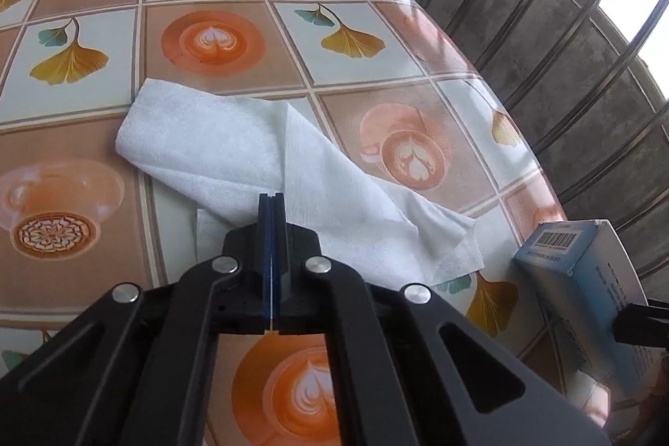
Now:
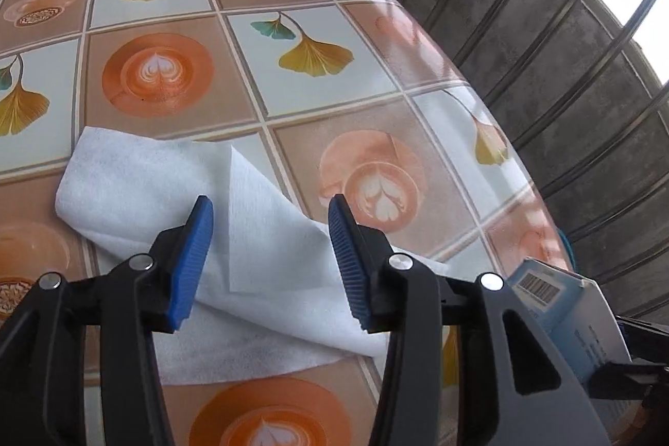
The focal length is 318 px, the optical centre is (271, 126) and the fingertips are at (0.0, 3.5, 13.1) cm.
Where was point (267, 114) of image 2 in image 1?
[313, 82]
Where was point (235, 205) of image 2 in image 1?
[291, 151]
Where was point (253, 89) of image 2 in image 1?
[300, 62]
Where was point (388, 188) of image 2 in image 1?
[419, 153]
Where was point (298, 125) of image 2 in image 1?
[340, 94]
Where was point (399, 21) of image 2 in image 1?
[424, 21]
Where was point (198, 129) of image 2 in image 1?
[253, 89]
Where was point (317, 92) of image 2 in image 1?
[355, 70]
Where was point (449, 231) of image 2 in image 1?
[472, 195]
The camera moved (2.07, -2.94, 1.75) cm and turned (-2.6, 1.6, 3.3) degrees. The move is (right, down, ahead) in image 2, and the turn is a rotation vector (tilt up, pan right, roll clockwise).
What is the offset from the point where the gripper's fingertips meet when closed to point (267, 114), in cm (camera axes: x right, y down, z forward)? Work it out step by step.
Same point in image 1: (313, 82)
Lens distortion: small
With the camera's turn undone = (313, 82) rotated by (2.6, -1.6, -3.3) degrees = (301, 65)
Parallax in y = 65 − 114 = -49 px
Pixels from centre = 65 − 126 = -61 px
Depth = (focal length × move down − pixels from centre × move ahead) ÷ parallax = (318 × (-2.94) − (-61) × 1.75) ÷ (-49) = (-934.92 − (-106.75)) ÷ (-49) = -828.17 ÷ (-49) = 16.9 cm
Right of the camera = (x − centre x) × depth ÷ focal length = (267 − 271) × 16.9 ÷ 318 = -0.2 cm
Down from the camera = (y − centre y) × depth ÷ focal length = (114 − 126) × 16.9 ÷ 318 = -0.6 cm
From the fingertips = (right, down, depth) − fingertips = (-0.2, -0.6, 16.9) − (0.0, 3.5, 13.1) = (-0.2, -4.1, 3.8) cm
Would the fingertips close on that exact spot? no
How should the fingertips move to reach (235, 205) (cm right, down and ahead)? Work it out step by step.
Same point in image 1: (291, 151)
Lens distortion: small
With the camera's turn undone = (291, 151) rotated by (2.6, -1.6, -3.3) degrees = (283, 136)
Parallax in y = 136 − 205 = -69 px
Pixels from centre = 136 − 126 = 10 px
Depth = (focal length × move down − pixels from centre × move ahead) ÷ parallax = (318 × (-2.94) − 10 × 1.75) ÷ (-69) = (-934.92 − 17.5) ÷ (-69) = -952.42 ÷ (-69) = 13.8 cm
Right of the camera = (x − centre x) × depth ÷ focal length = (235 − 271) × 13.8 ÷ 318 = -1.6 cm
Down from the camera = (y − centre y) × depth ÷ focal length = (205 − 126) × 13.8 ÷ 318 = 3.4 cm
From the fingertips = (right, down, depth) − fingertips = (-1.6, 3.4, 13.8) − (0.0, 3.5, 13.1) = (-1.6, -0.1, 0.7) cm
Would the fingertips close on that exact spot? maybe
